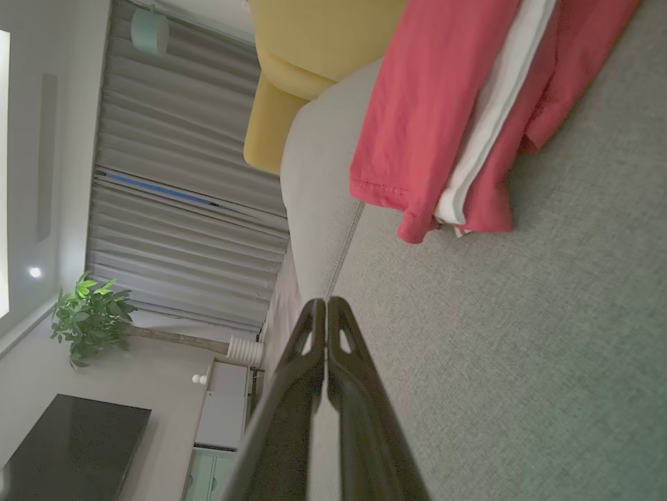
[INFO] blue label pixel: Blue label not found
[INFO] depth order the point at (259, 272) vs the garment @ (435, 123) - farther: The point at (259, 272)
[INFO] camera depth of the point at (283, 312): 3.06 m
